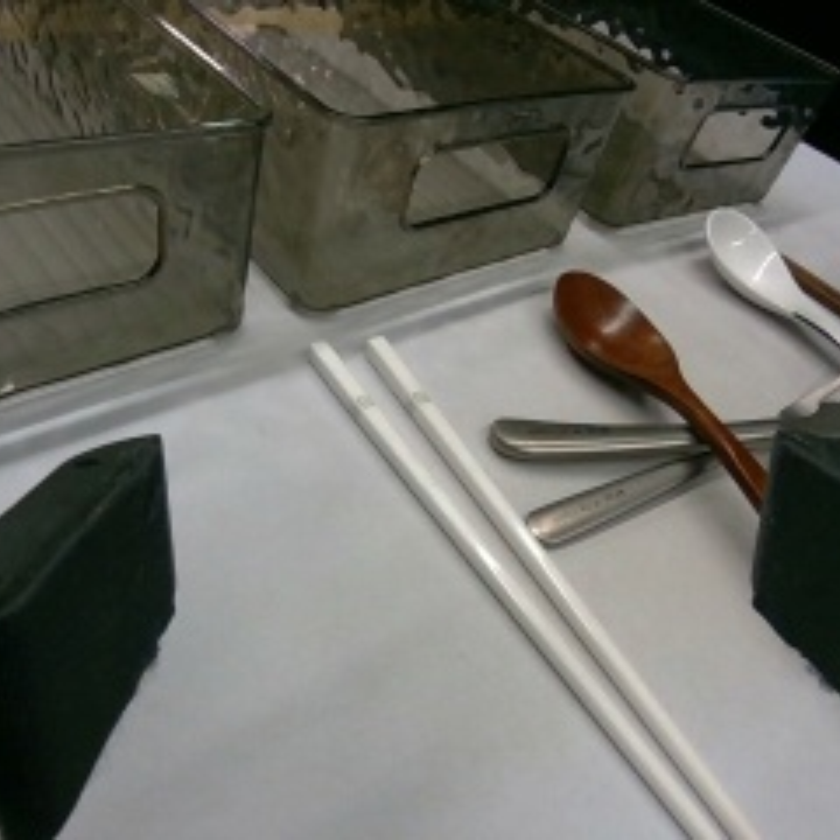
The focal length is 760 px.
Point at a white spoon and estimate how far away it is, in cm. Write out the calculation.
Position in the image: (747, 260)
Opposite edges: (707, 216), (823, 338)
Size in the image = sqrt((823 - 707)^2 + (338 - 216)^2) = 168 px
Real size: about 7.8 cm
Depth = focal length * real size / size in the image = 760 * 7.8 / 168 = 35.3 cm
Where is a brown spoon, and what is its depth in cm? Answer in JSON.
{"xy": [610, 330], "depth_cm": 28.7}
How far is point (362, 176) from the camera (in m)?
0.24
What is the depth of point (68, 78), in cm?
32.1
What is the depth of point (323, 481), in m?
0.22
